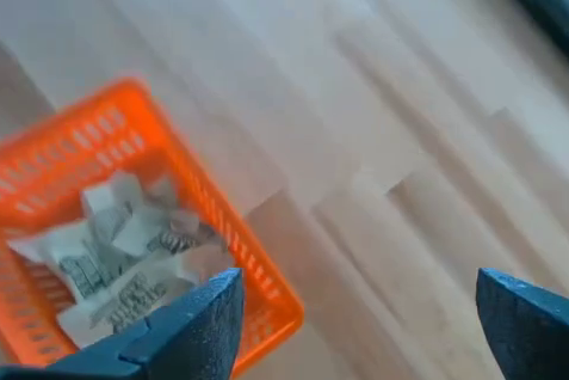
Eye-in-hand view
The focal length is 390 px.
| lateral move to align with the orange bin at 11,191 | 0.178 m to the left. |
